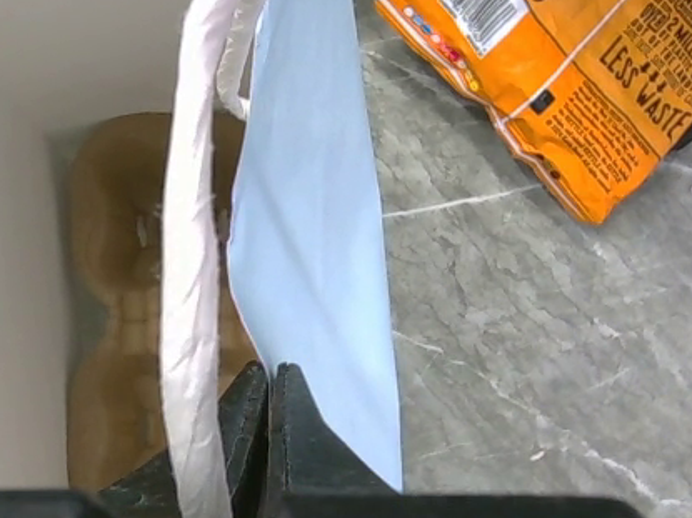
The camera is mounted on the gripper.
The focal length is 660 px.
From where the picture was taken, the spot at pixel [667, 217] is about 40.9 centimeters away.
From the look of it, the spot at pixel [499, 373] is 39.0 centimeters from the camera.
A straight line from the spot at pixel [461, 335] to the spot at pixel [144, 162] would be 20.7 centimeters long.
The camera sees the spot at pixel [499, 245] at a depth of 39.8 centimeters.
Seen from the camera, the spot at pixel [335, 475] lies at a depth of 8.3 centimeters.
The spot at pixel [627, 375] appears at a camera distance of 39.6 centimeters.
